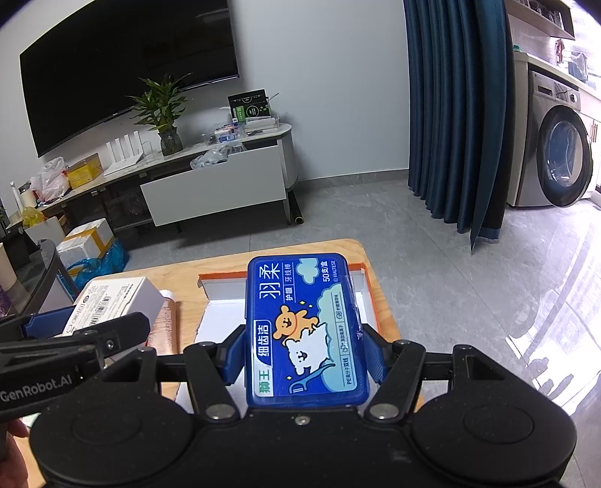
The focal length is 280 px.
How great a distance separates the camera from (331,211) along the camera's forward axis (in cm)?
142.2

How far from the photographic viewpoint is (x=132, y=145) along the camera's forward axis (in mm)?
1246

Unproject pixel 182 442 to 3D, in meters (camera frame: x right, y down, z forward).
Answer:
(-0.024, 0.035, 0.044)

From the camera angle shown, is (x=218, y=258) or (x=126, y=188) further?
(x=126, y=188)

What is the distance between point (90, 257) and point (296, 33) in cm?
147.3

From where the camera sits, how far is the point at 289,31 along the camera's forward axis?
1.061m

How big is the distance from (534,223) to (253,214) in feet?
5.198

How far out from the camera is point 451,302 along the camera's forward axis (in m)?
0.831

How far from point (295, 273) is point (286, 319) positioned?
0.026 metres

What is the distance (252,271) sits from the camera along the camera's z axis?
0.142 meters

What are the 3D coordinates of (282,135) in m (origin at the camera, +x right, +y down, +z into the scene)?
(-0.086, -0.551, 1.109)

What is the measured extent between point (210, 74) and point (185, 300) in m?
1.247

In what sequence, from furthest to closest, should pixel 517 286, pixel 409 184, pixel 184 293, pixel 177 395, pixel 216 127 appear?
pixel 409 184 > pixel 216 127 > pixel 517 286 > pixel 184 293 > pixel 177 395

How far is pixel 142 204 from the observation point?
1.236 m

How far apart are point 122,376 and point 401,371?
0.284 feet

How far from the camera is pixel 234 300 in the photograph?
0.392m

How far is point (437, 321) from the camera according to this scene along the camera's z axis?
785mm

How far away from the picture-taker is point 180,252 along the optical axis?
4.226ft

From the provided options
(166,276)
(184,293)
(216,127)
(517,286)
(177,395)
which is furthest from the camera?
(216,127)

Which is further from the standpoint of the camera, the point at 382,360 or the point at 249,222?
the point at 249,222

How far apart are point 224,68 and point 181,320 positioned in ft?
4.226

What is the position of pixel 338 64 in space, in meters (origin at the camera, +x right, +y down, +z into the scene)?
(0.192, -1.057, 1.198)

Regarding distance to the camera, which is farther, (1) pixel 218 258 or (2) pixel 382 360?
(1) pixel 218 258
